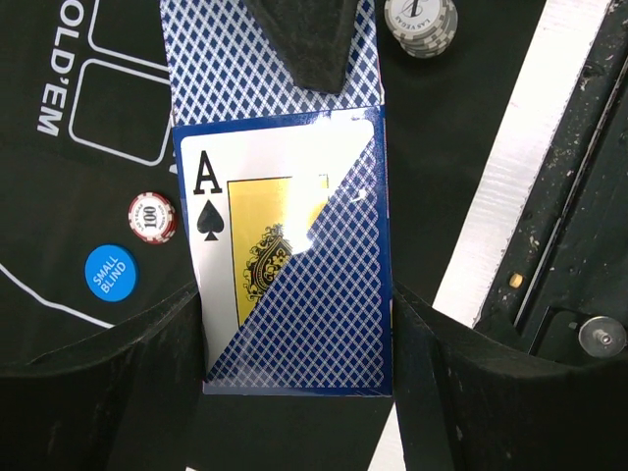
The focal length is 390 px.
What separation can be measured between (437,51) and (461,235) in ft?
0.433

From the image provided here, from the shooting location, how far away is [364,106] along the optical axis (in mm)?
110

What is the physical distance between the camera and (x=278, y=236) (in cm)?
11.8

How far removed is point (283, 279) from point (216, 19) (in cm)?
8.1

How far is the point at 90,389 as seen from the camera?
65mm

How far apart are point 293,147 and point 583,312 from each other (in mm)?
271

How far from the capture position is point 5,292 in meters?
0.363

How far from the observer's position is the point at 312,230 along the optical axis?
0.380ft

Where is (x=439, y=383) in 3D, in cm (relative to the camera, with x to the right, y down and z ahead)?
(2.6, 3.0, 8.1)

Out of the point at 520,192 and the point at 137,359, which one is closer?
the point at 137,359

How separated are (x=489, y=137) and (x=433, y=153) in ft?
0.133

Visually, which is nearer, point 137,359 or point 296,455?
point 137,359

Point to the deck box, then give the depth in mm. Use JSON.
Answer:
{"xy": [324, 286], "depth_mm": 118}

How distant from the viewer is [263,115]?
0.376 feet

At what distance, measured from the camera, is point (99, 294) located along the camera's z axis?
0.341m

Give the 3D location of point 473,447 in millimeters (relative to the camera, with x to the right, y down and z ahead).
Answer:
(28, 37, 67)

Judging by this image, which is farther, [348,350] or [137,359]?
[348,350]

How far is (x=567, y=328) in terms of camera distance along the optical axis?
10.70 inches
